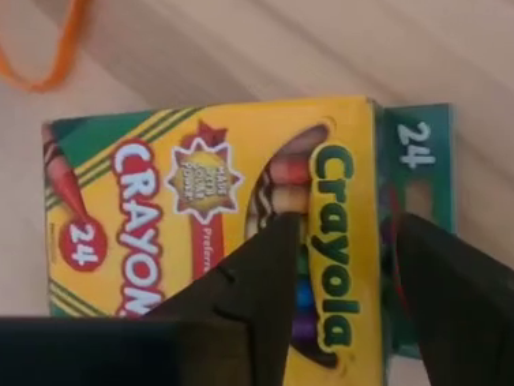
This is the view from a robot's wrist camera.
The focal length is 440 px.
- Compute the distance along the gripper's forward axis from the finger tips to the crayon box at [172, 180]. Tell me briefly.
- 7 millimeters ahead.
- Is the crayon box at [172, 180] located at the right of the gripper, in this picture? True or false?
- false
- Please report the up or down distance, in the wrist camera image, between the gripper's pointing line and the crayon box at [172, 180]. Tell me briefly.
- Around 10 millimeters up, I think.
